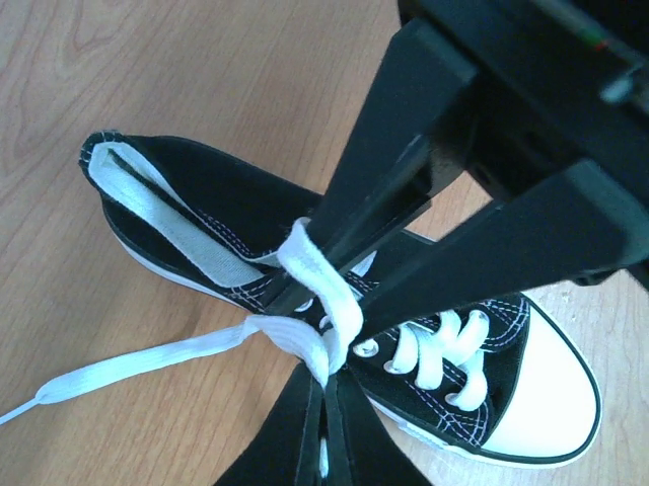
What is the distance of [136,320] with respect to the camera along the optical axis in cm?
19.0

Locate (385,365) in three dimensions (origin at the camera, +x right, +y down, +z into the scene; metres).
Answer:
(0.026, 0.048, 0.157)

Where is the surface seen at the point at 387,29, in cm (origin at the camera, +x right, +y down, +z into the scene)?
(4.2, -13.6, 24.8)

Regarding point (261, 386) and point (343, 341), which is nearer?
point (343, 341)

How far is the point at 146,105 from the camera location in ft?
0.69

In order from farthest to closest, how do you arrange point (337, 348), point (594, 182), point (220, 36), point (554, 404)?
point (220, 36) → point (554, 404) → point (337, 348) → point (594, 182)

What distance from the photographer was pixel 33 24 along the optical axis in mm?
208

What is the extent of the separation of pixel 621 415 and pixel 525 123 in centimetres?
23.0

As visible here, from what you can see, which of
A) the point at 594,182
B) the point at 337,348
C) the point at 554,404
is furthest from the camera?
the point at 554,404

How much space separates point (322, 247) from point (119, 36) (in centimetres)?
19.9

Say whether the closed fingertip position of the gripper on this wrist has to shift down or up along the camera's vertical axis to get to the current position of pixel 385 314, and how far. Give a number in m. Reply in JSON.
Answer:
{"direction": "up", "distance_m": 0.018}

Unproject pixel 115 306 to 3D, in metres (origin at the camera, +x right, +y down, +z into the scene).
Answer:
(-0.099, 0.029, 0.189)

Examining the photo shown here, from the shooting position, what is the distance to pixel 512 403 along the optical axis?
0.563ft

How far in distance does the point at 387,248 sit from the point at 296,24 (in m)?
0.15

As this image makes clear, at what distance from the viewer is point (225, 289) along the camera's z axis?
14.8 centimetres

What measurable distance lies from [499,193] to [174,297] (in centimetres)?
15.2

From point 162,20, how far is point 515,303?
242 mm

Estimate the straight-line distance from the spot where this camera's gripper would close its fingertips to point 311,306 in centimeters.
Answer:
5.2

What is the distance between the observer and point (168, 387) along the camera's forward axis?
18.7 cm

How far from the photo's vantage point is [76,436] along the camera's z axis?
176mm

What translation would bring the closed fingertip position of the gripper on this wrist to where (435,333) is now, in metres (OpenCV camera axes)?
(0.046, 0.002, 0.066)

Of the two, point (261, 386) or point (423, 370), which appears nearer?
point (423, 370)

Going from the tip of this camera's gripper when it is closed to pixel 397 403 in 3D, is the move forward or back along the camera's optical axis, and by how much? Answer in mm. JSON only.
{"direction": "forward", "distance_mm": 71}

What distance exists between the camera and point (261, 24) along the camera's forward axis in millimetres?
233

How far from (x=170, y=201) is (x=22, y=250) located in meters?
0.09

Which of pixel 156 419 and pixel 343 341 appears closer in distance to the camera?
pixel 343 341

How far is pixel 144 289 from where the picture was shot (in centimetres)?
19.3
